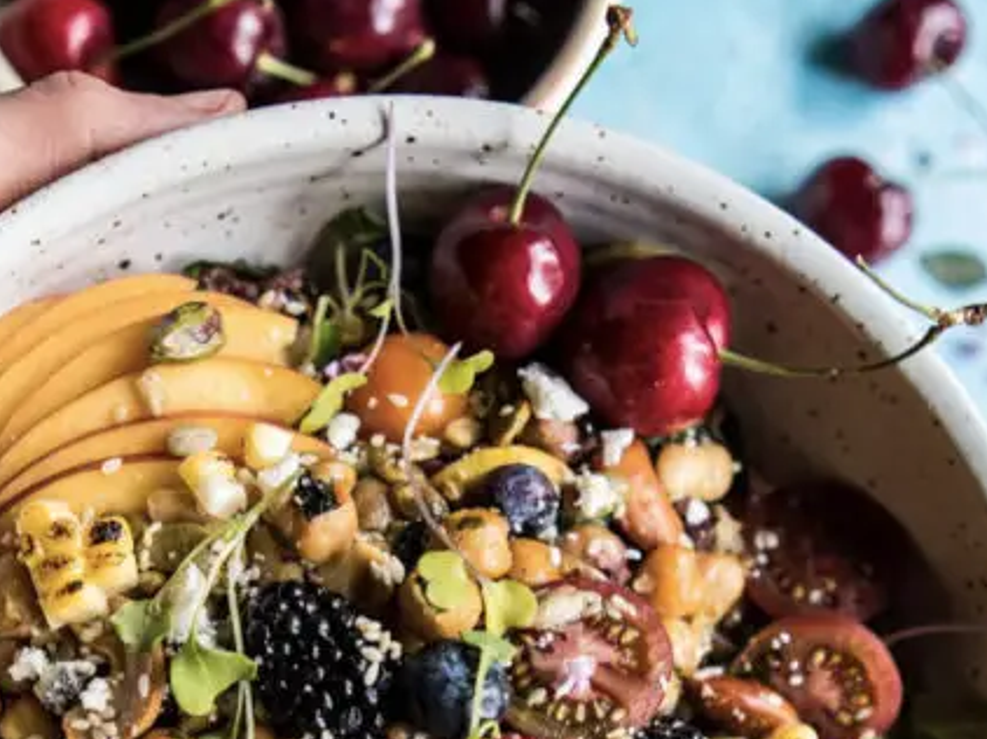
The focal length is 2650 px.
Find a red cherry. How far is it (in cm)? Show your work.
Pixel: (646, 344)
Edges: (632, 426), (663, 258)
Size in the image = √((663 - 632)² + (426 - 258)²) = 171 px
Actual size ≈ 2.5 cm
Depth = focal length · actual size / size in the image = 2650 · 2.5 / 171 = 38.7 cm
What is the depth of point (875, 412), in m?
0.397
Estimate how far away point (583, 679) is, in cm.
36.4
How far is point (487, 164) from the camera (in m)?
0.381
